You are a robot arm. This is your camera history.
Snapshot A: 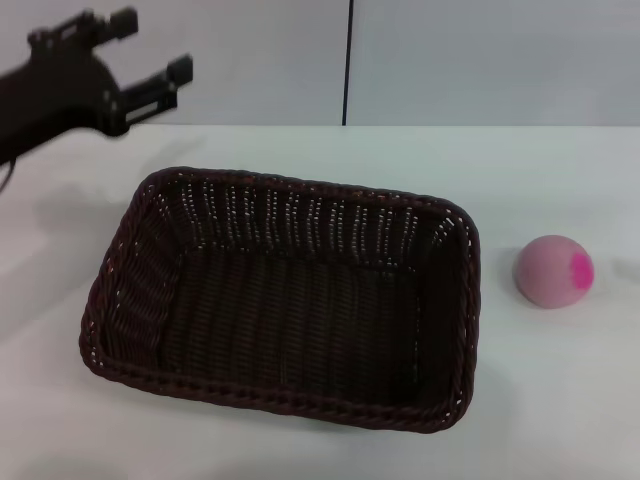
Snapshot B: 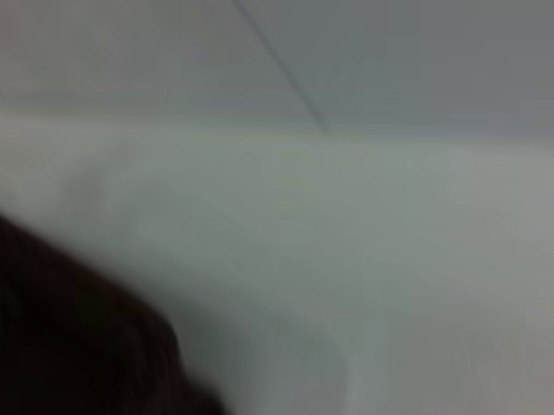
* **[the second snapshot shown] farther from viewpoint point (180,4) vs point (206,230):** Point (206,230)
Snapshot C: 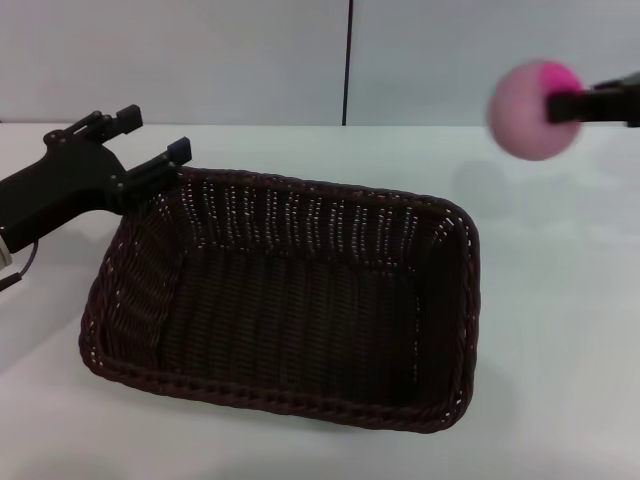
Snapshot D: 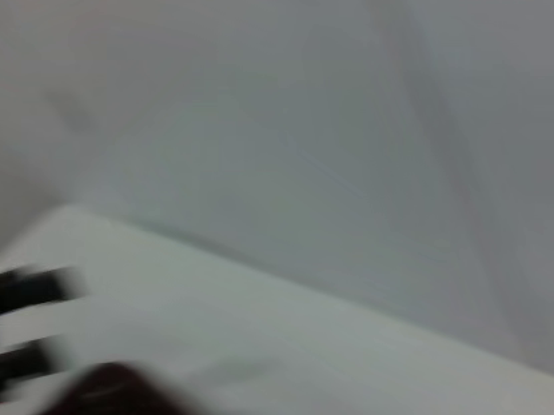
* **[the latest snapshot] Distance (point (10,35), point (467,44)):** 17.2 inches
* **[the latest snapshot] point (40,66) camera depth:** 26.1 inches
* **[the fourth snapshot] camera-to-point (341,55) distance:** 16.0 inches
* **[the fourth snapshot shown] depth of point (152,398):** 23.3 inches
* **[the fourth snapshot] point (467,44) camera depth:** 13.6 inches
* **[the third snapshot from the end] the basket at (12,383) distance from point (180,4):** 11.9 inches
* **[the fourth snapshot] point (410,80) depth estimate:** 15.3 inches
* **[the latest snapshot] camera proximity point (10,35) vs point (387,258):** Point (387,258)
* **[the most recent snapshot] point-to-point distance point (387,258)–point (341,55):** 7.0 inches
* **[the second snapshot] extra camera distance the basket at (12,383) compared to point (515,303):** 5.9 inches
